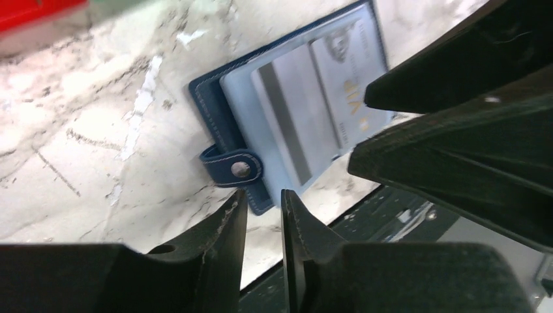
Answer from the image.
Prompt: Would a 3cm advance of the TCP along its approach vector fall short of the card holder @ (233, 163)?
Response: no

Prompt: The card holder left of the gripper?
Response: yes

